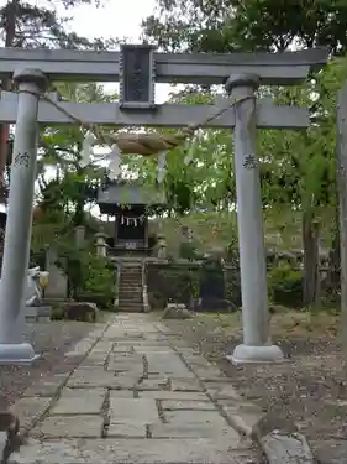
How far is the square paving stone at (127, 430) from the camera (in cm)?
419.5
